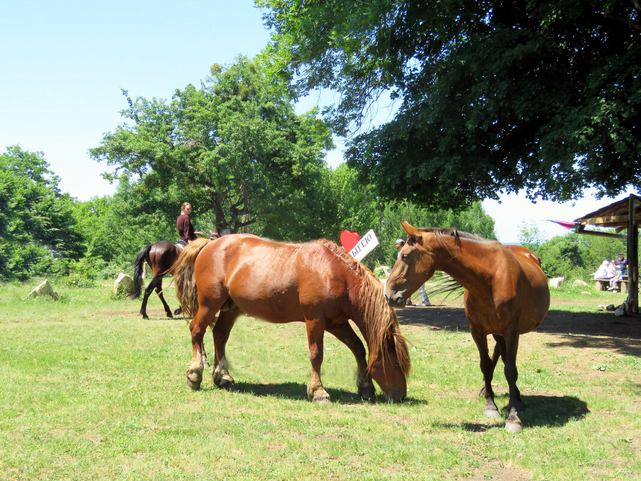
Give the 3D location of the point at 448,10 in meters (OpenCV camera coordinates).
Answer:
(2.94, -5.31, 11.35)

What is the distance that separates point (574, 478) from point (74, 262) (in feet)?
112

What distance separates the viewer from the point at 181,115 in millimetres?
33875

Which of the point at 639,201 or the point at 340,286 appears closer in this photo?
the point at 340,286

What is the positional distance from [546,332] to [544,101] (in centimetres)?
516

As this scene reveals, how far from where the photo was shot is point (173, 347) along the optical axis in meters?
9.26

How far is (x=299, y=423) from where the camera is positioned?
5043 millimetres

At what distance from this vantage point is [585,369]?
7.75m

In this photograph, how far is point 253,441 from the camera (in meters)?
4.47

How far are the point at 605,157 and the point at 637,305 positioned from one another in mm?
7399

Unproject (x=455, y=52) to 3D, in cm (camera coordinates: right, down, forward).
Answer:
(318, -441, 1155)

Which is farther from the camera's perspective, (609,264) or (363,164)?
(609,264)

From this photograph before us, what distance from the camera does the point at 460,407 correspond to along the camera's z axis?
225 inches

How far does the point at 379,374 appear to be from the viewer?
18.9ft

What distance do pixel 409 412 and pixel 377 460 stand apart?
1505mm

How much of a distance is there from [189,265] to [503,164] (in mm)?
8311

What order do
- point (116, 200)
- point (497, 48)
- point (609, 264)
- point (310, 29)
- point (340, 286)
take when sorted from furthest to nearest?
point (116, 200)
point (609, 264)
point (310, 29)
point (497, 48)
point (340, 286)

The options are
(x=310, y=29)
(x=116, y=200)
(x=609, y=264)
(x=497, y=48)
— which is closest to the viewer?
(x=497, y=48)

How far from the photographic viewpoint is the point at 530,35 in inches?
406

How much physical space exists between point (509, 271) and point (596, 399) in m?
2.35

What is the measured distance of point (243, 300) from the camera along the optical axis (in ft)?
20.8

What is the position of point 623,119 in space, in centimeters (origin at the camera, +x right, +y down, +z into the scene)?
(582, -233, 944)

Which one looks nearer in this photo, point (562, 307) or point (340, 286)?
point (340, 286)
